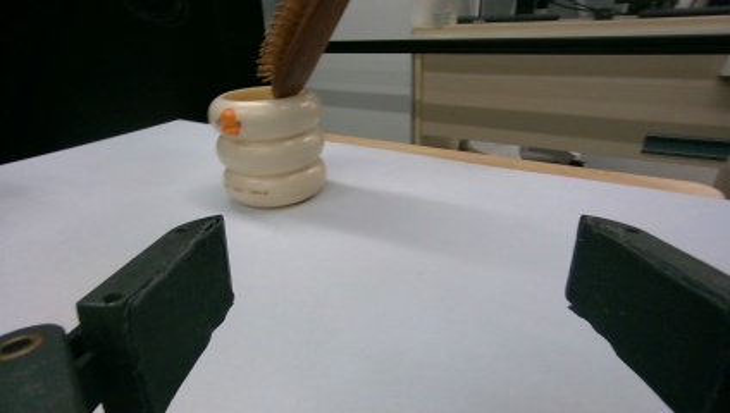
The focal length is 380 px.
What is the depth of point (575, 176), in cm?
42.1
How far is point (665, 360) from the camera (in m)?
0.07
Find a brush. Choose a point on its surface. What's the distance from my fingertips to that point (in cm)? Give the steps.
Where the fingertips would meet: at (393, 228), depth: about 11.2 cm
Brush: at (305, 21), depth: about 27.9 cm
Forward = object depth - fingertip depth = 27.9 - 11.2 = 16.7 cm
Right of the fingertips: about -5.3 cm
Down from the fingertips: about -14.5 cm
Distance = sqrt(forward^2 + right^2 + down^2) = sqrt(16.7^2 + (-5.3)^2 + (-14.5)^2) = 22.7 cm
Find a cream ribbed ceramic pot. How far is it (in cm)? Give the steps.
Location: (272, 140)
Edges: (217, 149), (322, 143)
Size in pixels = sqrt((322 - 217)^2 + (149 - 143)^2) = 105 px
Physical size: about 9.5 cm
Depth = focal length * physical size / size in pixels = 380 * 9.5 / 105 = 34.4 cm
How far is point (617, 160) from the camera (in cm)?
129.1
